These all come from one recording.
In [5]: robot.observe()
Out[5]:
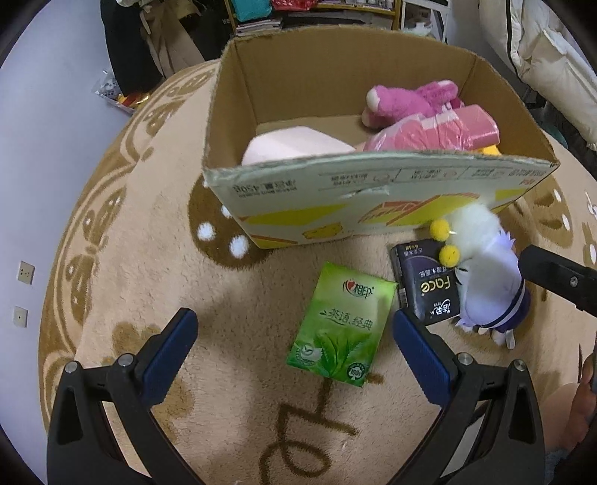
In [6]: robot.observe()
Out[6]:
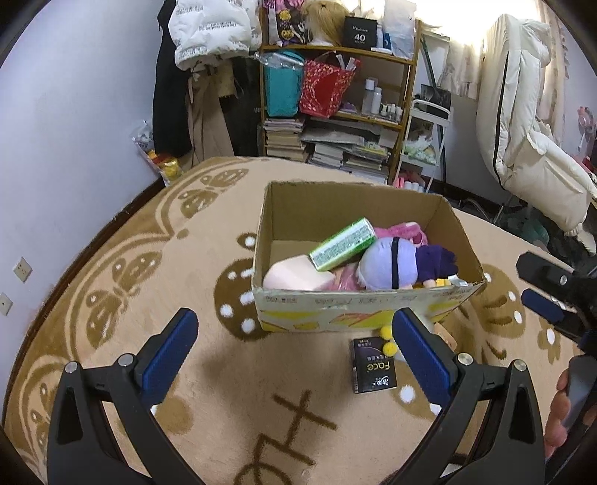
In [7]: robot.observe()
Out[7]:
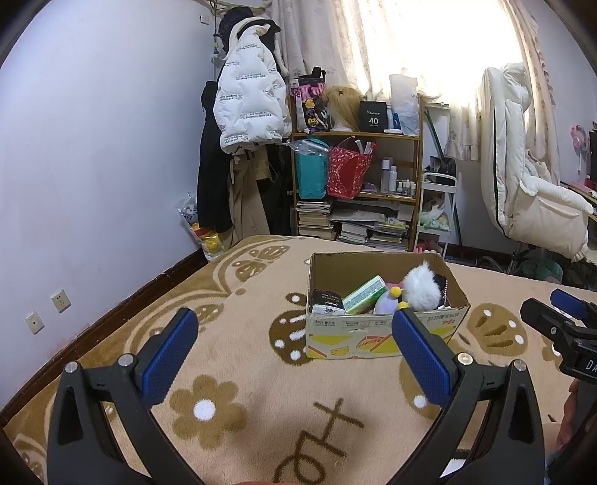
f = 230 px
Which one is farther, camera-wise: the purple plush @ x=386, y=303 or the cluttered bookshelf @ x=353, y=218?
The cluttered bookshelf.
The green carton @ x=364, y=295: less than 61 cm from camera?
Yep.
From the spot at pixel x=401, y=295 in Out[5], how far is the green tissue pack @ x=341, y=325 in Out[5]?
5.6 cm.
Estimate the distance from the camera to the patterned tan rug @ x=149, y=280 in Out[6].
29.4 cm.
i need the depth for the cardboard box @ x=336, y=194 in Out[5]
10.5 cm.
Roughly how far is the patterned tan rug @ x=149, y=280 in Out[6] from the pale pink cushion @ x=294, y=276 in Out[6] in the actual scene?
23.0 cm.
